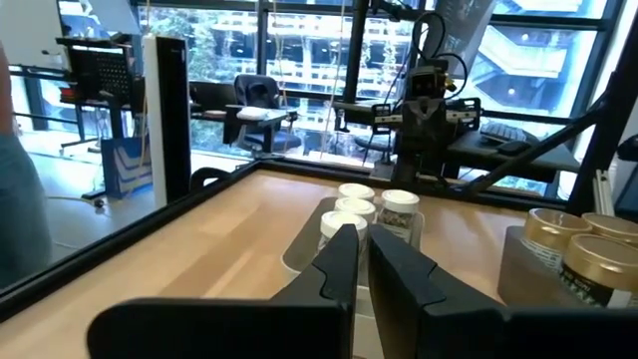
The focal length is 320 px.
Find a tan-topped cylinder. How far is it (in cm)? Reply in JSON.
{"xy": [610, 227], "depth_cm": 33.9}
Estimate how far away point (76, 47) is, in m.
2.157
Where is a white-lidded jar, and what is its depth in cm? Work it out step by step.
Location: (355, 205)
Endpoints: (337, 200), (374, 214)
Size in the image = sqrt((374 - 337)^2 + (214 - 200)^2) = 40 px
True size ≈ 4.4 cm
Depth = focal length * true size / size in the image = 320 * 4.4 / 40 = 35.2 cm
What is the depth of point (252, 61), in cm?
345.3
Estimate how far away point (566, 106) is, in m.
2.962
